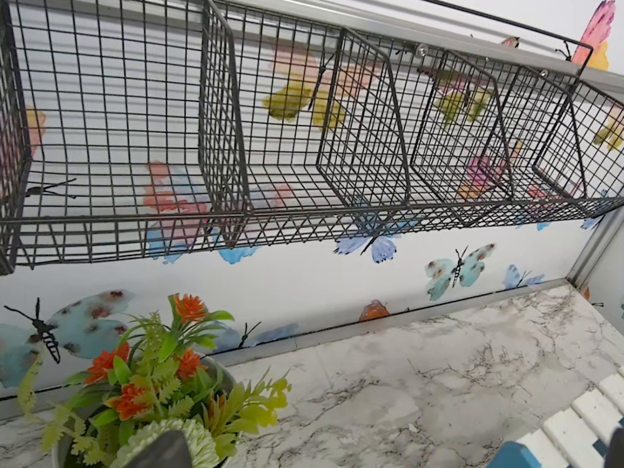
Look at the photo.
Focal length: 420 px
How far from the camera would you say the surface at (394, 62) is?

395 millimetres.

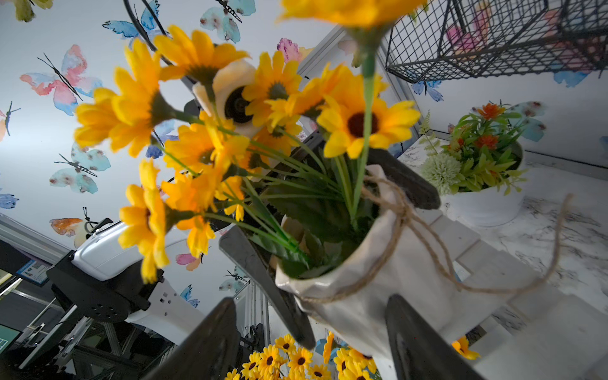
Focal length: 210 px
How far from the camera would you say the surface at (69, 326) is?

300 millimetres.

